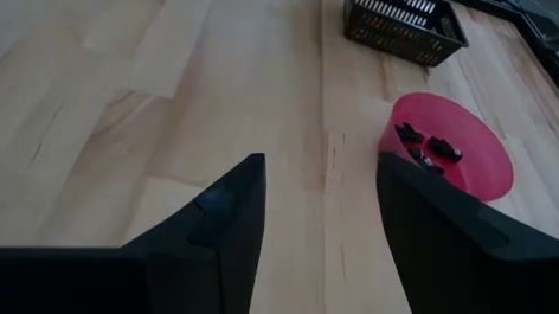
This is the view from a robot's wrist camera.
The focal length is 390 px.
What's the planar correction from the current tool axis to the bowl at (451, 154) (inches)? You'd move 6.1 inches right and 5.0 inches down.
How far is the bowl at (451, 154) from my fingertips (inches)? About 12.4 inches straight-line.
